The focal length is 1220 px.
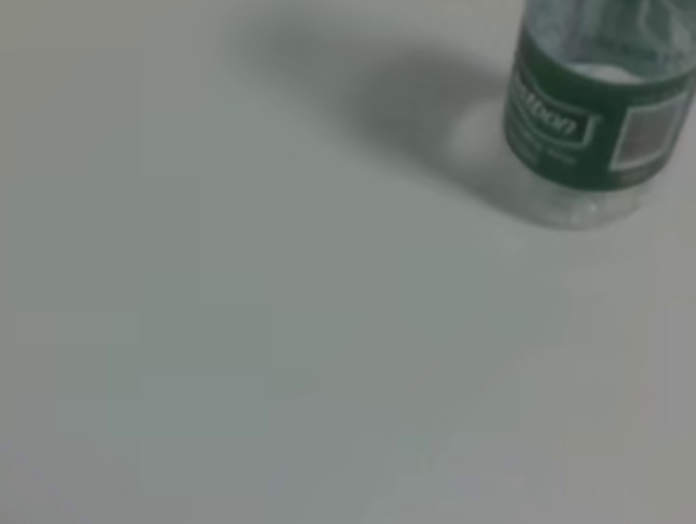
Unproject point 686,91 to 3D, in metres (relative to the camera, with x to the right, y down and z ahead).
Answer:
(0.107, -0.054, 0.397)

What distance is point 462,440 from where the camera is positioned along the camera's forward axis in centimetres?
38.3

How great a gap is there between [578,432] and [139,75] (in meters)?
0.225

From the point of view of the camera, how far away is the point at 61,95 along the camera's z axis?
0.479 metres

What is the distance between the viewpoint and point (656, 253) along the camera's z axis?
17.14 inches

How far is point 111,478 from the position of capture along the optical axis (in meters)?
0.370

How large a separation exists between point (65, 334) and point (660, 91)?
0.681 feet

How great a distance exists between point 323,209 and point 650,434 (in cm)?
13.7

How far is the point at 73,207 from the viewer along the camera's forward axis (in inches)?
17.36

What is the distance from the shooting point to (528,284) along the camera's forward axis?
1.392 feet

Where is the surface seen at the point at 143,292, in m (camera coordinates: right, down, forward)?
(-0.071, 0.010, 0.417)

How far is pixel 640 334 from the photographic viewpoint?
413 mm

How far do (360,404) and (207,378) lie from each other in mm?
50

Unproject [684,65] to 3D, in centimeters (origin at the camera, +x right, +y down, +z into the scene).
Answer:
(10.3, -6.0, 38.5)

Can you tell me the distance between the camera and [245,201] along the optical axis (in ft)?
1.461

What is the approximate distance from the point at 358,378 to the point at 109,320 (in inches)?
3.42

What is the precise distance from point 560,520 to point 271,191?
6.27 inches

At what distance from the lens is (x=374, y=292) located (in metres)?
0.420
